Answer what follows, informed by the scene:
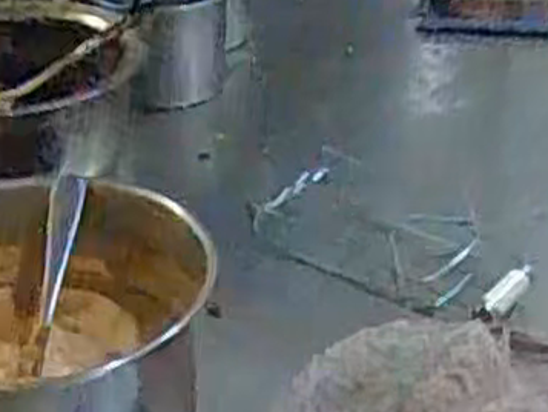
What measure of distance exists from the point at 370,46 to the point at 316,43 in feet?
0.227

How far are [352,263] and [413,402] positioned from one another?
0.654 feet

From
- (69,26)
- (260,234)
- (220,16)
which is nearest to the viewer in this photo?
(260,234)

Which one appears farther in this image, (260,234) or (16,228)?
(260,234)

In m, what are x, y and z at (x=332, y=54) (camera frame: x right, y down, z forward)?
(0.064, -0.166, 1.251)

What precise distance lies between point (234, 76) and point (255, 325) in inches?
18.88

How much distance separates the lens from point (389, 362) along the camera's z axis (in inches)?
25.18

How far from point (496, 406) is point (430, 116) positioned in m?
0.655

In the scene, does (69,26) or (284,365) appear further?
(69,26)

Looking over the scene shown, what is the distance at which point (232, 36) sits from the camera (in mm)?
1092

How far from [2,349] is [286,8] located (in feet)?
1.957

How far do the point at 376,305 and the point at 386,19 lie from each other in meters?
0.553

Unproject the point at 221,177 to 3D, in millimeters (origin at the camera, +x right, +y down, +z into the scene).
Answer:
(-46, -25, 996)

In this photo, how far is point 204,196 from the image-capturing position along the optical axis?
3.172ft

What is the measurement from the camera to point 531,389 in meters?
0.603

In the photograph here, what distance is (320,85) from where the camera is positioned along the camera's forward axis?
4.142ft

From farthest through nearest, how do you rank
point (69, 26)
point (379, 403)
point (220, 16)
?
1. point (220, 16)
2. point (69, 26)
3. point (379, 403)

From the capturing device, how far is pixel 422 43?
1.163 m

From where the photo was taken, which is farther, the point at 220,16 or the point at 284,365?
the point at 220,16

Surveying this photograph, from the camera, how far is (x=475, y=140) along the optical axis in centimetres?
124.9

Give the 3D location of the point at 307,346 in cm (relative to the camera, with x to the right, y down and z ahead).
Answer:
(2.0, 8.4, 68.5)

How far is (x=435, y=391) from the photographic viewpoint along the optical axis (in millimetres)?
611

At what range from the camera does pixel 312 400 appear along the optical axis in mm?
630
